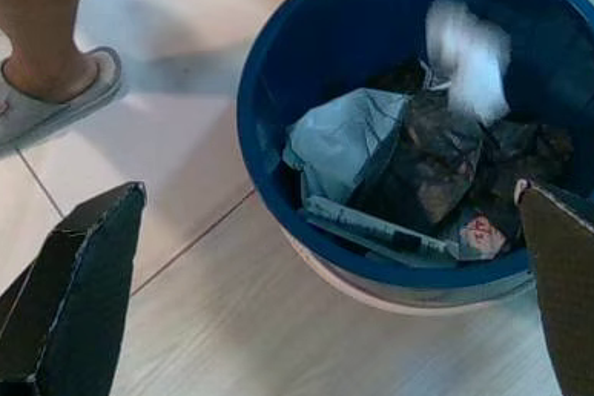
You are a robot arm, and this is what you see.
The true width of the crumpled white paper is 8 cm.
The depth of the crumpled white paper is 58 cm.
